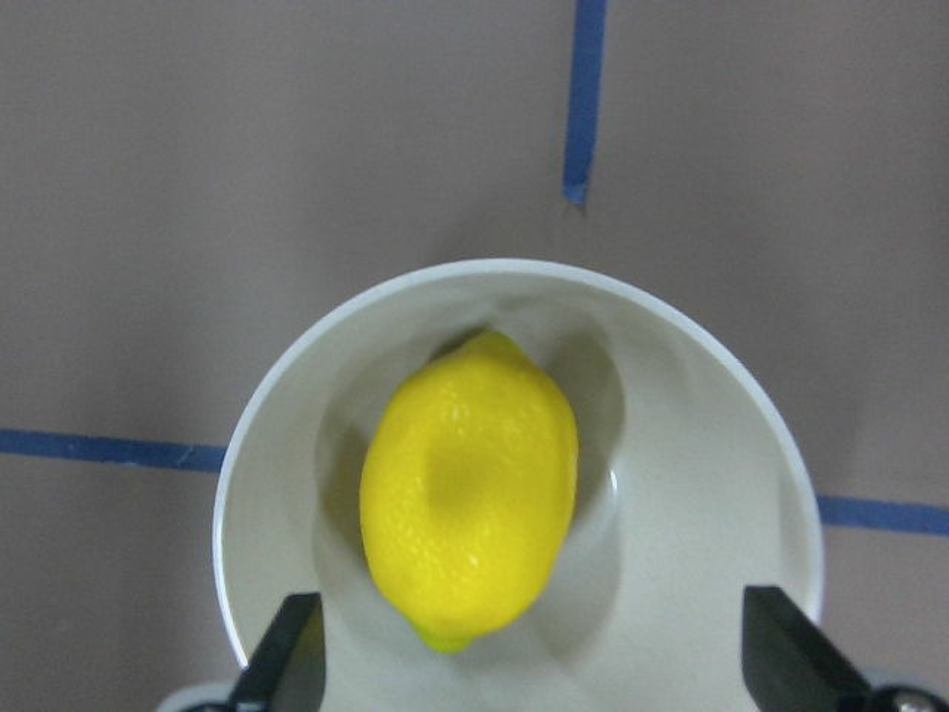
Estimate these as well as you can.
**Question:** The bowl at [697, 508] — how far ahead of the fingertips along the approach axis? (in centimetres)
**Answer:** 6.8 cm

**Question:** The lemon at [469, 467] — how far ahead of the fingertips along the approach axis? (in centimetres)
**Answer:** 4.5 cm

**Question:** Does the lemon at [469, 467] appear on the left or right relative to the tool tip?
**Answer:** Left

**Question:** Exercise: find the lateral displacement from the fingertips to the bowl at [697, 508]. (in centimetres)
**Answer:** 6.1 cm right

